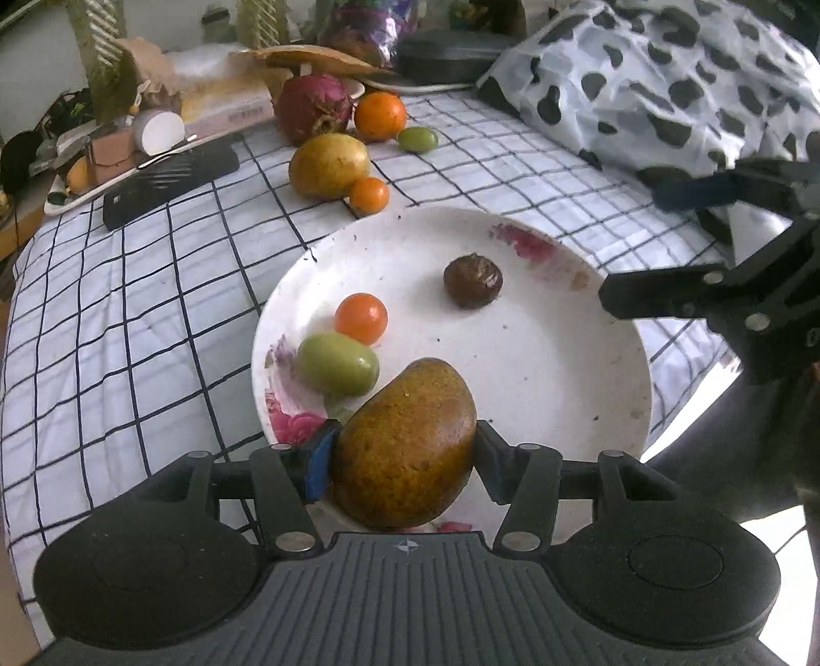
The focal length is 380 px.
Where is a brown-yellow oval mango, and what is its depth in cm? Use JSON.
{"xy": [404, 445], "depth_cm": 12.1}
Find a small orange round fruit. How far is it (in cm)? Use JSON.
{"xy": [361, 318], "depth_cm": 18.9}
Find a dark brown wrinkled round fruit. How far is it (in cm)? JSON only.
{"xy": [472, 282], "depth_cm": 21.2}
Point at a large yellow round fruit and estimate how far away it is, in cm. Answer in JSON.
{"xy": [329, 165], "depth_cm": 25.4}
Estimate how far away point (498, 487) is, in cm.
10.8
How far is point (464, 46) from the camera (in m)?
0.387
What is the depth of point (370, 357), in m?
0.177
